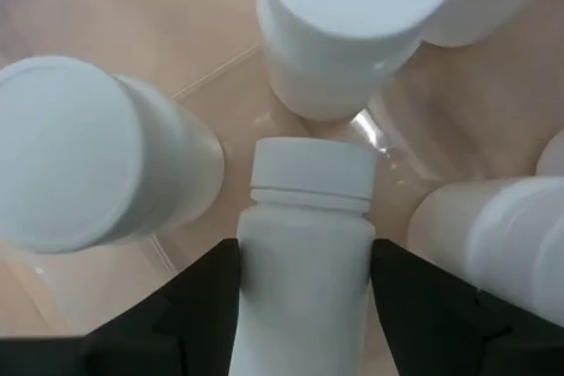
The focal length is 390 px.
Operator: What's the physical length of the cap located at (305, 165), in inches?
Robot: 1.3 in.
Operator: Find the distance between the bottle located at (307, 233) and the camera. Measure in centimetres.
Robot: 10.2 cm.
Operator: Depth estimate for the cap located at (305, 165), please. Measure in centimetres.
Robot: 10.5 cm.
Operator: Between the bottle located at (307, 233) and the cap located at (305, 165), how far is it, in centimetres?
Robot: 1.8 cm.
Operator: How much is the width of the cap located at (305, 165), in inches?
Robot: 0.6 in.
